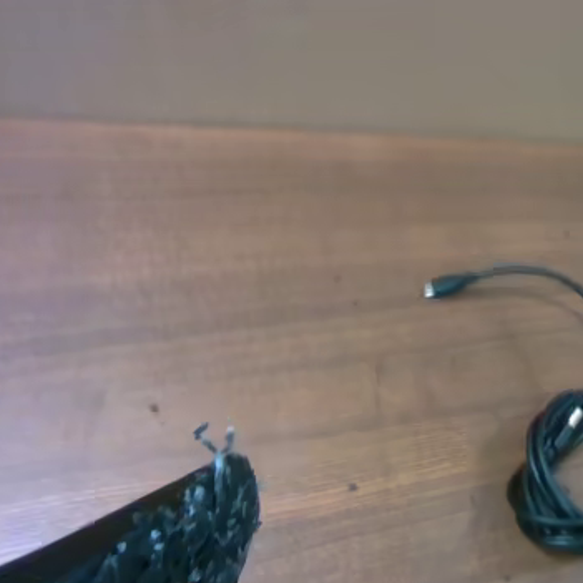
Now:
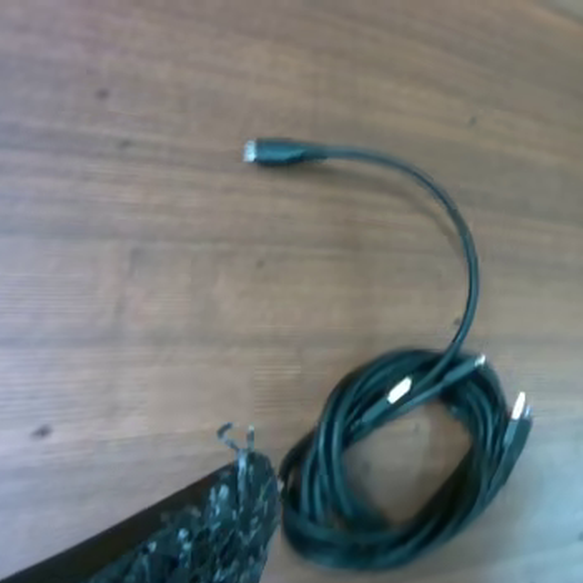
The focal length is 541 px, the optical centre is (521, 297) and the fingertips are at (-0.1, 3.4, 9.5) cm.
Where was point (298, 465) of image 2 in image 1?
[520, 485]
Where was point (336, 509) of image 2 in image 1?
[557, 509]
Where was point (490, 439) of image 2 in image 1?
out of view
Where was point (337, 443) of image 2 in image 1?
[544, 459]
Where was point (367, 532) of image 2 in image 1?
out of view
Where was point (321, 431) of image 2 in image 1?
[529, 458]
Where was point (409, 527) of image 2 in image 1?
out of view
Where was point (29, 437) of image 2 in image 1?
[346, 493]
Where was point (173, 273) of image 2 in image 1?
[403, 375]
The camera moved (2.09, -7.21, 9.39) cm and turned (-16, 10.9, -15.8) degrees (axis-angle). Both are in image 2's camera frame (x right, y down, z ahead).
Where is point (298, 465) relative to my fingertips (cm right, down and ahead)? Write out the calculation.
In image 1: (520, 485)
Lens distortion: small
Corrected for the turn = (520, 485) rotated by (16, -10.9, 15.8) degrees = (389, 310)
Shift in y = 310 − 465 = -155 px
Pixels from centre = 310 − 297 = 13 px
Depth = (focal length × move down − pixels from centre × move ahead) / shift = (541 × (-7.21) − 13 × 9.39) / (-155) = (-3900.61 − 122.07) / (-155) = -4022.68 / (-155) = 26.0 cm
Right of the camera ≈ -10.8 cm
Down from the camera ≈ 8.2 cm
Offset = (right, down, depth) − fingertips = (-10.8, 8.2, 26.0) − (-0.1, 3.4, 9.5) = (-10.7, 4.8, 16.5) cm
Between the fingers? no
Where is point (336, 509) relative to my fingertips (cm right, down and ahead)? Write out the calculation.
In image 1: (557, 509)
Lens distortion: small
Corrected for the turn = (557, 509) rotated by (16, -10.9, 15.8) degrees = (419, 339)
Shift in y = 339 − 509 = -170 px
Pixels from centre = 339 − 297 = 42 px
Depth = (focal length × move down − pixels from centre × move ahead) / shift = (541 × (-7.21) − 42 × 9.39) / (-170) = (-3900.61 − 394.38) / (-170) = -4294.99 / (-170) = 25.3 cm
Right of the camera ≈ -8.7 cm
Down from the camera ≈ 10.0 cm
Offset = (right, down, depth) − fingertips = (-8.7, 10.0, 25.3) − (-0.1, 3.4, 9.5) = (-8.6, 6.6, 15.8) cm
Between the fingers? no
